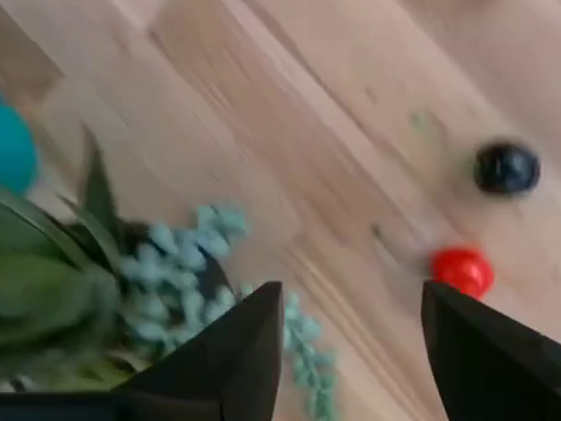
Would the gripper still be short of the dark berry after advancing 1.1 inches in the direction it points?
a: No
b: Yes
b: Yes
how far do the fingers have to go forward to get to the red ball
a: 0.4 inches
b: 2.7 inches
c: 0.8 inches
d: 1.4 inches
b: 2.7 inches
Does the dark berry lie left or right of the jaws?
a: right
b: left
a: right
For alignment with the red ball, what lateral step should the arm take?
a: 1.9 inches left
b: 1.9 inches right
b: 1.9 inches right
